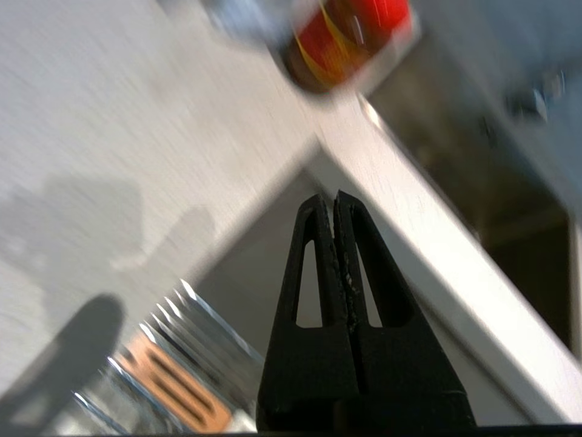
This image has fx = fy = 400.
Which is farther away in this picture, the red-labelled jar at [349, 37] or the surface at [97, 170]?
The red-labelled jar at [349, 37] is further.
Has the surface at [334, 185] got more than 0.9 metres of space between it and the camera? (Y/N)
N
